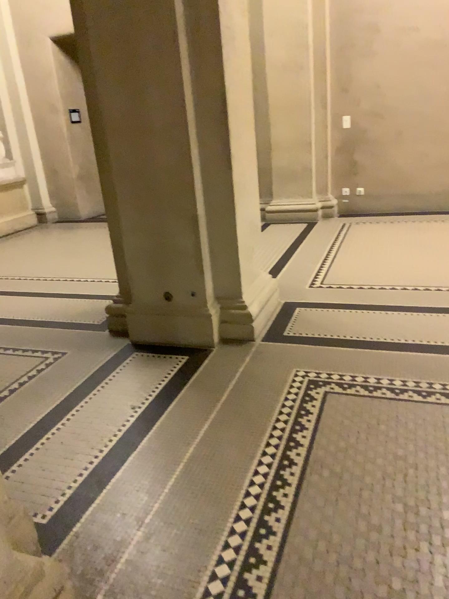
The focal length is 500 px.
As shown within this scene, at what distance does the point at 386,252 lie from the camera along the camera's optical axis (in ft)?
15.3

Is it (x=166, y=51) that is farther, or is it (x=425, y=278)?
(x=425, y=278)

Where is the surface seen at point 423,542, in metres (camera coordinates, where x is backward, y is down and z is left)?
(-1.62, 0.82, -0.65)

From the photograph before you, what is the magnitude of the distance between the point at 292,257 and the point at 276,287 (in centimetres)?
116

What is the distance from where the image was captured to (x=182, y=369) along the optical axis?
9.43 feet

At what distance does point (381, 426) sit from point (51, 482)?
4.71 ft

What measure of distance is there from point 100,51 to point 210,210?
1.10 m

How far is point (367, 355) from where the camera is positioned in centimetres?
285

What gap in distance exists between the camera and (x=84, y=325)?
371 cm

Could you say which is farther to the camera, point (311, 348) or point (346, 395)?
point (311, 348)

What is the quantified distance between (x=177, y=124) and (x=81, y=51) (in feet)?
2.84

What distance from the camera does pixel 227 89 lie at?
9.55 ft

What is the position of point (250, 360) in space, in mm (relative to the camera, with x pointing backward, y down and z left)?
(-2910, 396, -157)

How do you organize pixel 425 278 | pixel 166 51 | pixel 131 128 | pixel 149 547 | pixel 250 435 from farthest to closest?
pixel 425 278 > pixel 131 128 > pixel 166 51 > pixel 250 435 > pixel 149 547

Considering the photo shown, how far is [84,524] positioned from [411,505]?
119 centimetres

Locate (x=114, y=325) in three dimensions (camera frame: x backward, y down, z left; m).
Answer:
(-3.48, 0.23, 0.76)

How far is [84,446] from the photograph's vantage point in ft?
7.41

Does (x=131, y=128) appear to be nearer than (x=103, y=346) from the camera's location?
Yes

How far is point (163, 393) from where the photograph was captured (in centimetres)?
264

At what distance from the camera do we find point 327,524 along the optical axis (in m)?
1.72

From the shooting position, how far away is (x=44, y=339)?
3537mm

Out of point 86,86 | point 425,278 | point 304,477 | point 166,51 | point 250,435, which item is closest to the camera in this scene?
point 304,477

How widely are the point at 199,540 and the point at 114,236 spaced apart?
6.56 feet
